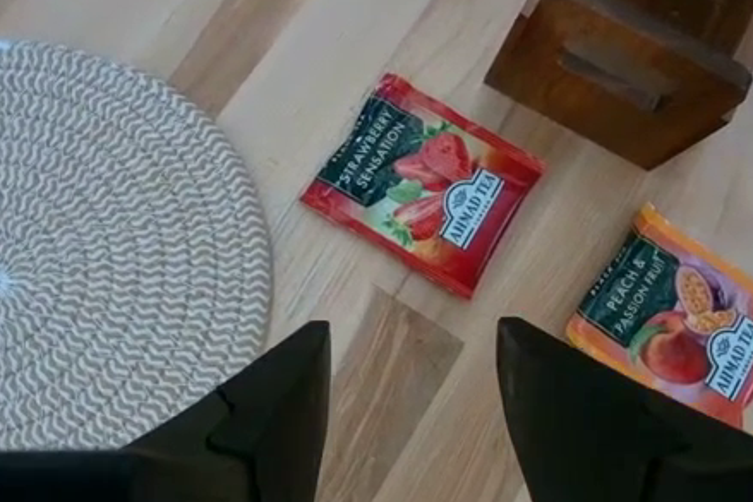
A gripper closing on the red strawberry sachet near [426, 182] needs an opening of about 7.1 cm.
